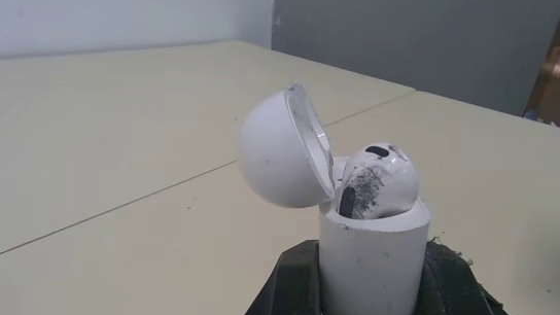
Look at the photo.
Prompt: How wide is the lid located at x=284, y=156 from the gripper's point of view?
Response: approximately 1.6 cm

